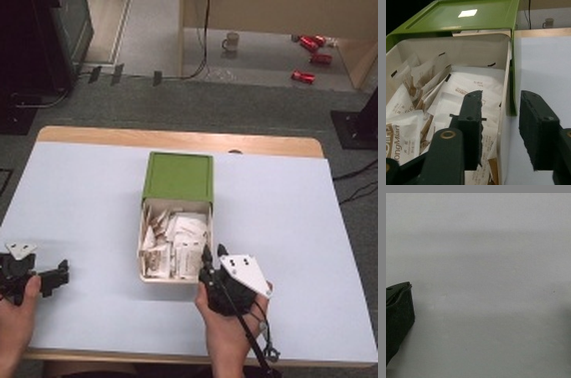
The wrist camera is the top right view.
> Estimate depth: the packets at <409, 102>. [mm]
That's 206 mm.
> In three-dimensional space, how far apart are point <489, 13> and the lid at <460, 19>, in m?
Roughly 0.036 m in a straight line.
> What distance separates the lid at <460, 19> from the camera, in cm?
It's 21.5 cm away.
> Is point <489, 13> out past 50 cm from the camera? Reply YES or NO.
NO.
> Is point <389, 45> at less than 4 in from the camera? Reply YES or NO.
NO.
